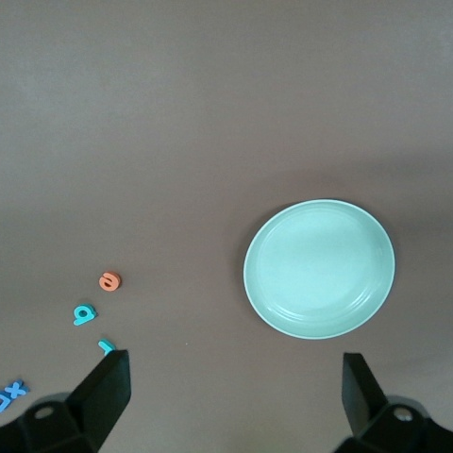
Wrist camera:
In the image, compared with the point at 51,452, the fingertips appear higher.
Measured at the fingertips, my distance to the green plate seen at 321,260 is 342 mm.
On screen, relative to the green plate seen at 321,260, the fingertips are lower.
